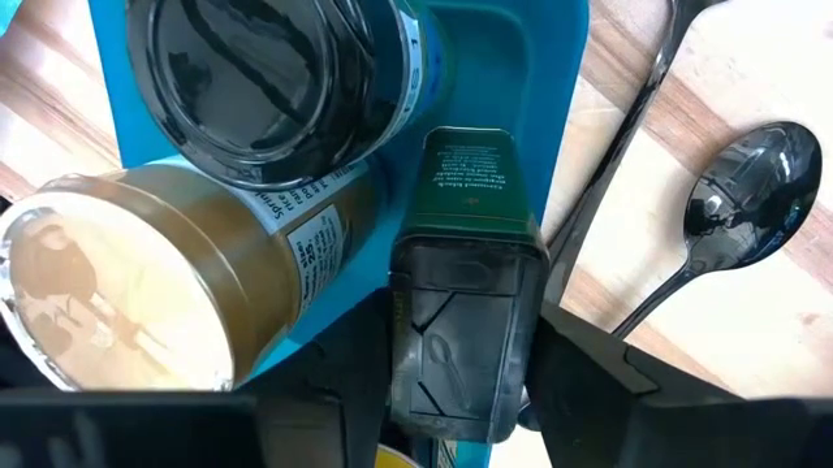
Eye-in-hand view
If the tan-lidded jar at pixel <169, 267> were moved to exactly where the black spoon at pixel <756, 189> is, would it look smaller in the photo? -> yes
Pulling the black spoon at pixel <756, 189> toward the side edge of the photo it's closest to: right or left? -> right
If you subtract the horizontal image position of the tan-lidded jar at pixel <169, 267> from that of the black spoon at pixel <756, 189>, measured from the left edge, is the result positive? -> yes
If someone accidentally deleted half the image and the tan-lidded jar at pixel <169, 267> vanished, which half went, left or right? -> left
